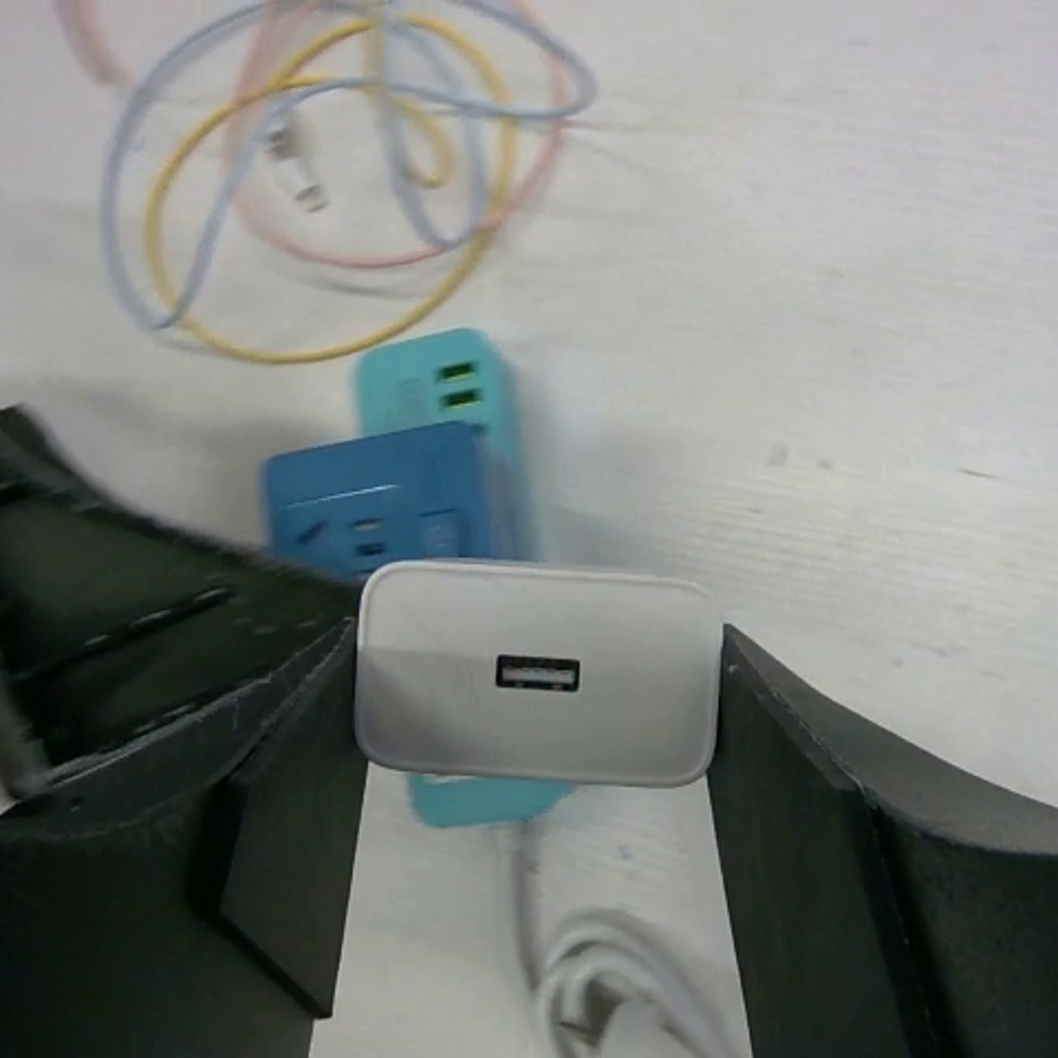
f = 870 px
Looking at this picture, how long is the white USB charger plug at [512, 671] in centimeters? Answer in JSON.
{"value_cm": 5.1}
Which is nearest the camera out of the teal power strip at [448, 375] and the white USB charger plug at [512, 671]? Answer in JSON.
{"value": "white USB charger plug"}
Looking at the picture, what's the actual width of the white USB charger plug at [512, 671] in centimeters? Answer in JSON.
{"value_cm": 3.0}
